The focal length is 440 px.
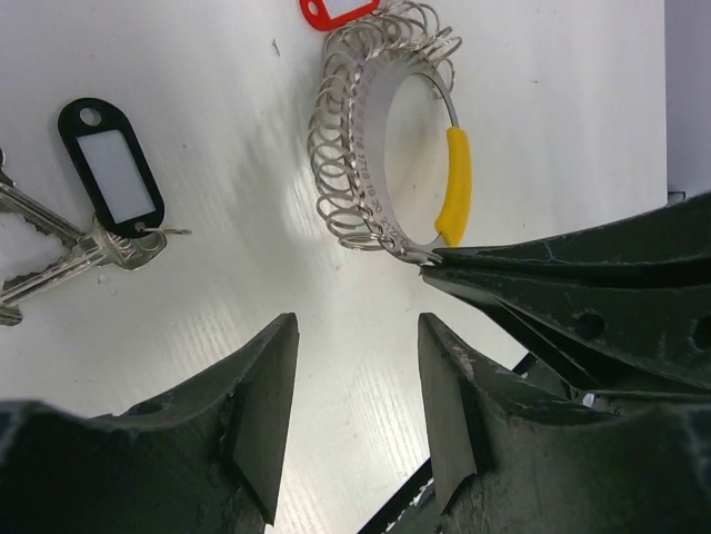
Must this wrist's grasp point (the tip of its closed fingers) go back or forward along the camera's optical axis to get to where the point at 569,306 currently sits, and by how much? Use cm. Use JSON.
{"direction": "back", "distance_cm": 2.4}

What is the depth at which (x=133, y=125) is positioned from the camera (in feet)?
0.50

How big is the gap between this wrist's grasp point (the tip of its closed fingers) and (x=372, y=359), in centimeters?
9.9

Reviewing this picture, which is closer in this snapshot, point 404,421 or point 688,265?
point 688,265

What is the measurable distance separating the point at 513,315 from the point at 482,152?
15.6 centimetres

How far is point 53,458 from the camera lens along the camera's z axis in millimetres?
36

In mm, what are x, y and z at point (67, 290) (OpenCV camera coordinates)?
(-99, 8, 144)

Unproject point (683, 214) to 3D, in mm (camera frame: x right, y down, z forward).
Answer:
(80, -13, 107)

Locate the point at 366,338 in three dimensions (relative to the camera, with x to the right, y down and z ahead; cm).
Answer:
(0.2, 4.0, 23.7)

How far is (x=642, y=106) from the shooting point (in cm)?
47.9

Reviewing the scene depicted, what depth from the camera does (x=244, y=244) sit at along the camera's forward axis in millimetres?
185

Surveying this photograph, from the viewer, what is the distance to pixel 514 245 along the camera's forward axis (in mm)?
151

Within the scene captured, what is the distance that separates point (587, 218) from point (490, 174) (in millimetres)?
168

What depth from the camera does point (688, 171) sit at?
0.60 m

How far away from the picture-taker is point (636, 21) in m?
0.44

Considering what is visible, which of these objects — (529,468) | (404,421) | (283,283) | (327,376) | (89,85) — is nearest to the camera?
(529,468)

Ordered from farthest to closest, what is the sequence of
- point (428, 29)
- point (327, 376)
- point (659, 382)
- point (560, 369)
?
point (428, 29), point (327, 376), point (560, 369), point (659, 382)

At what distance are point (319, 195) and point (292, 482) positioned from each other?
0.14 m

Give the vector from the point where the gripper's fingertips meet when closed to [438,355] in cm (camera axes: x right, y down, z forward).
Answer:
(2.1, 0.3, -4.1)

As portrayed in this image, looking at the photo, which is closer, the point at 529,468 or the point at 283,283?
the point at 529,468

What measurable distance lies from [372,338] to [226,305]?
8.9 centimetres

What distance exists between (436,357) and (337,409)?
13.3 centimetres

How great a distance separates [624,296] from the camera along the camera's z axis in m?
0.11

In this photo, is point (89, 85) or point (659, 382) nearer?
point (659, 382)

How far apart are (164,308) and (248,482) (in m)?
0.10

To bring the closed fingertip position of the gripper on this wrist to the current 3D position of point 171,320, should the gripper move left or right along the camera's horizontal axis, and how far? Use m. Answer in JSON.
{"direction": "left", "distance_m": 0.072}

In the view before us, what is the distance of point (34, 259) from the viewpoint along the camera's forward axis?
0.450 ft
